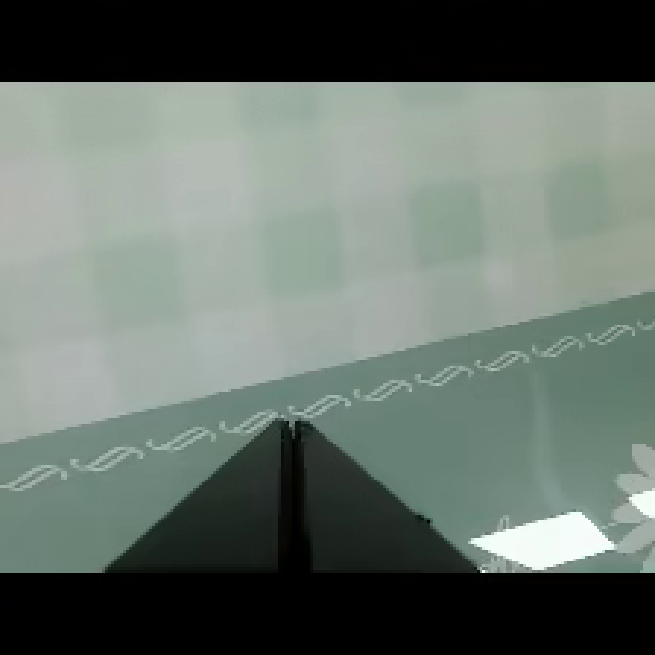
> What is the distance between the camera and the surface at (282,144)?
I'd estimate 329 mm.
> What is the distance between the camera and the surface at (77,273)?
I'd estimate 310 mm.
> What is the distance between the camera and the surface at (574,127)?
I'd estimate 374 mm.
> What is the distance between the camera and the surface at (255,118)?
I'd estimate 324 mm.
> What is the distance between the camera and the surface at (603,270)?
I'd estimate 392 mm.
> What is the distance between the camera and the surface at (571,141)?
I'd estimate 375 mm.
